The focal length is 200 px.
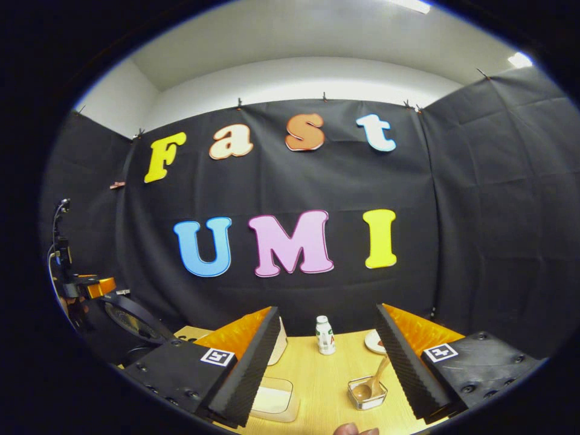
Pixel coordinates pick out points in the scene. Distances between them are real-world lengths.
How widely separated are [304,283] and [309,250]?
17.5 cm

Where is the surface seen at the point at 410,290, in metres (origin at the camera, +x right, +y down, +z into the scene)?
(0.603, 0.432, 0.791)

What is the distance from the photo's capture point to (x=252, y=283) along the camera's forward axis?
863 mm

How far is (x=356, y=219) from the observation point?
2.837 ft

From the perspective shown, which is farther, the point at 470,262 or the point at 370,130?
the point at 370,130

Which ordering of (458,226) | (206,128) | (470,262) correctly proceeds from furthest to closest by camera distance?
(206,128) → (458,226) → (470,262)

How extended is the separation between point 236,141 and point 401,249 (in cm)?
105.2

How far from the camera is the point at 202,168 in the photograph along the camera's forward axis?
88.7cm

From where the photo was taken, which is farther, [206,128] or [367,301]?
[206,128]

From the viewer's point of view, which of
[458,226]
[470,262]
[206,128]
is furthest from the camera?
[206,128]

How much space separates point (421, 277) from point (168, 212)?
53.14 inches

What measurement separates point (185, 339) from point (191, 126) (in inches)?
49.15

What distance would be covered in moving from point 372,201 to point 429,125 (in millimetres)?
764

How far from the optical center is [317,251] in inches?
33.72

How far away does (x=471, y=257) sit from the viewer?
606 mm

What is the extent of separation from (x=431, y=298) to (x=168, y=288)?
1.409 metres

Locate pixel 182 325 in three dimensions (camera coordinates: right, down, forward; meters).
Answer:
(-0.620, 0.635, 0.772)

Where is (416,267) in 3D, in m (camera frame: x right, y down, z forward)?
(0.637, 0.293, 0.808)

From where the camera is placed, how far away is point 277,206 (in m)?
0.900

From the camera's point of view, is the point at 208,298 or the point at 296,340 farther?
the point at 208,298

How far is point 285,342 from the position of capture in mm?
638

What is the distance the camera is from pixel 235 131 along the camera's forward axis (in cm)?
93.4

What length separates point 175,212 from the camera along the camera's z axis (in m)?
0.843
